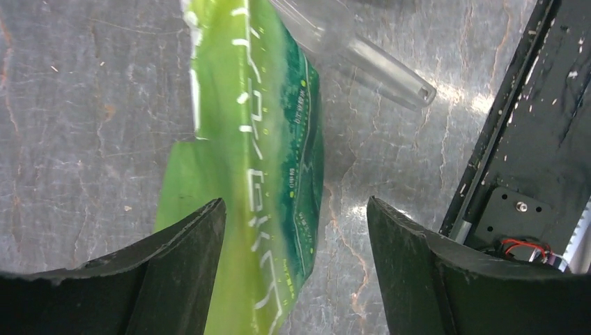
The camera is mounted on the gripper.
(1) Someone ordered these by distance from the lens, farthest first: the pale translucent scoop near x=318, y=21, then the green pouch near x=251, y=163. Is that wrong or correct?
1) wrong
2) correct
Solution: 2
(2) Turn the image upside down: which of the pale translucent scoop near x=318, y=21 or the green pouch near x=251, y=163 would now appear lower?
1) the pale translucent scoop
2) the green pouch
Solution: 1
